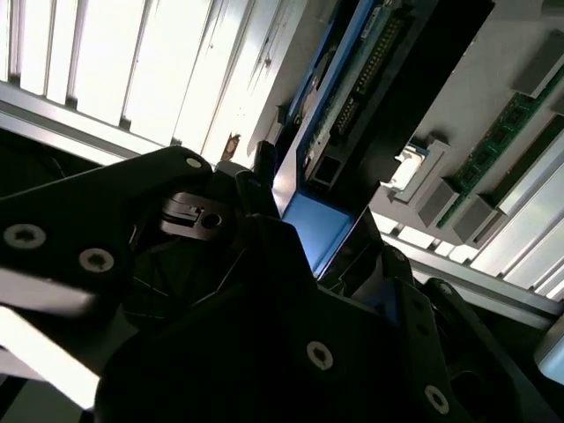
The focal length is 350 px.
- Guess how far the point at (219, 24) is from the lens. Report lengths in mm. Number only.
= 229
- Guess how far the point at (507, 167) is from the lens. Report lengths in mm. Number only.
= 265
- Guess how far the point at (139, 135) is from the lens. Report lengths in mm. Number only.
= 267
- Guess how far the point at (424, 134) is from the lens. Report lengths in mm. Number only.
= 254
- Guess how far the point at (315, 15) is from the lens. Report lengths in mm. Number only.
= 221
